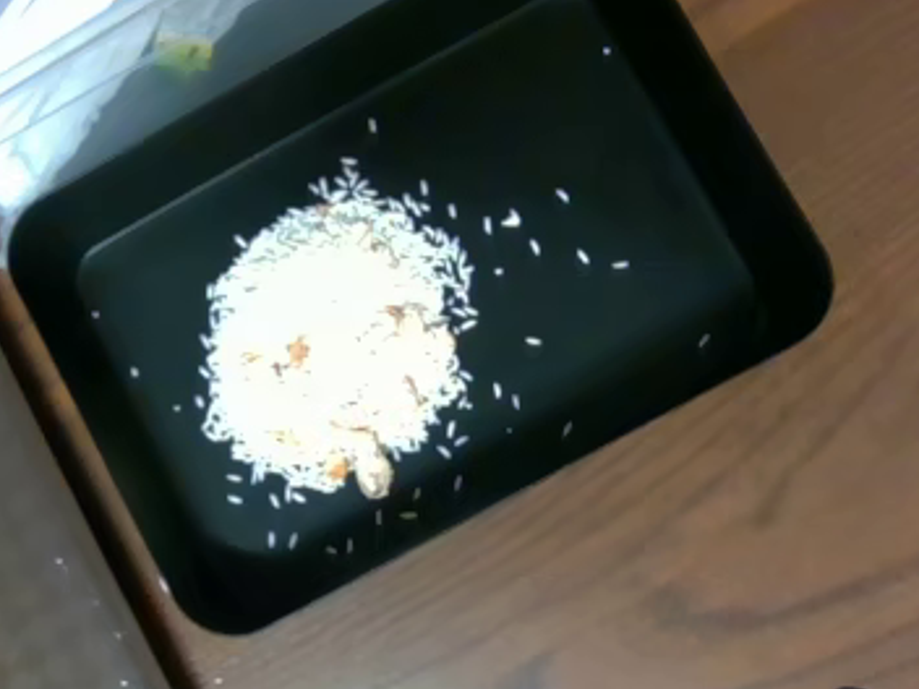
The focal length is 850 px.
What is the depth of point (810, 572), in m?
0.34
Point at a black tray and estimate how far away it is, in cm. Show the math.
Position in the image: (536, 90)
Endpoints: (96, 437), (729, 99)
Size in the image = √((729 - 96)² + (437 - 99)²) = 718 px
Physical size ≈ 27.8 cm
Depth = focal length × physical size / size in the image = 850 × 27.8 / 718 = 32.9 cm
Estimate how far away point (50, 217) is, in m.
0.34
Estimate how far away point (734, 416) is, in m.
0.34
